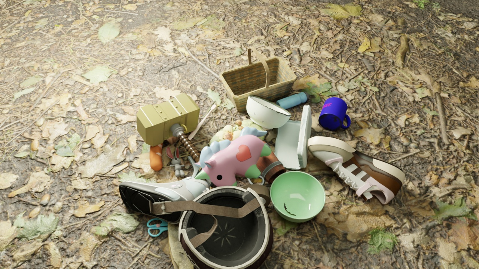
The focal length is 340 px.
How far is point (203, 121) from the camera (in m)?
1.187
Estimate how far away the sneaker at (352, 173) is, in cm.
100.5
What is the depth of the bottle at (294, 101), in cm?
124.1
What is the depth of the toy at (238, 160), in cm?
95.1
